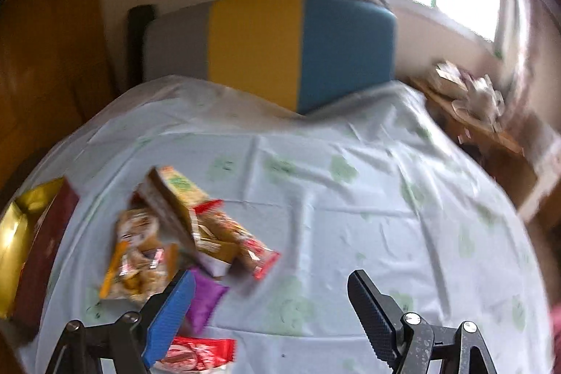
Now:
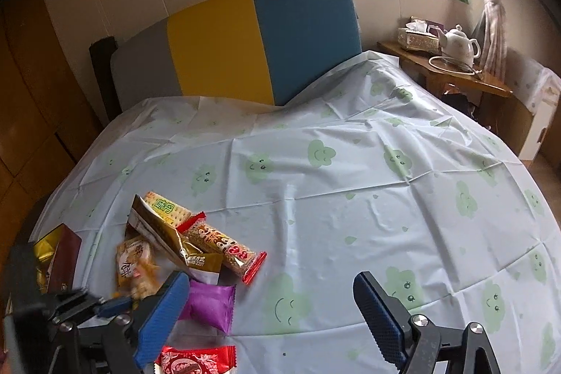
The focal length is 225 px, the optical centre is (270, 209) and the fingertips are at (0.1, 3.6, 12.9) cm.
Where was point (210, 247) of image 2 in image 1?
[224, 235]
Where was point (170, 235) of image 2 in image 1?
[182, 214]
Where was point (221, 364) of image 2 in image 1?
[217, 357]
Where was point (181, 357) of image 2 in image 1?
[175, 343]
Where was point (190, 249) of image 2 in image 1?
[202, 233]
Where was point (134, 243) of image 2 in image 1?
[140, 214]
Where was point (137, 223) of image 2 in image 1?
[148, 195]
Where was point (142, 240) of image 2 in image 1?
[150, 213]
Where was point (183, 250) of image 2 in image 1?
[195, 232]
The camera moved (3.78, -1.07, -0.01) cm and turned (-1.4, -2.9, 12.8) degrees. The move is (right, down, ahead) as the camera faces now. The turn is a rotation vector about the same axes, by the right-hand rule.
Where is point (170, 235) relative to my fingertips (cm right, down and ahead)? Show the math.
Match in image 1: (182, 214)
Lens distortion: too large to triangulate
Estimated depth ≈ 25.0 cm
Right of the camera ≈ -12.1 cm
Down from the camera ≈ 3.1 cm
From the fingertips = (right, down, depth) − fingertips = (-12.1, 3.1, 25.0) − (0.1, 3.6, 12.9) = (-12.2, -0.5, 12.1) cm
Is that point where the fingertips would close? no
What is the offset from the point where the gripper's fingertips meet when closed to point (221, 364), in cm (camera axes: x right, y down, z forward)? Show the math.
Match in image 1: (217, 357)
Lens distortion: too large to triangulate
Estimated depth ≈ 17.2 cm
Right of the camera ≈ -4.7 cm
Down from the camera ≈ 14.6 cm
From the fingertips = (right, down, depth) − fingertips = (-4.7, 14.6, 17.2) − (0.1, 3.6, 12.9) = (-4.8, 11.0, 4.3) cm
Is that point where the fingertips would close? no
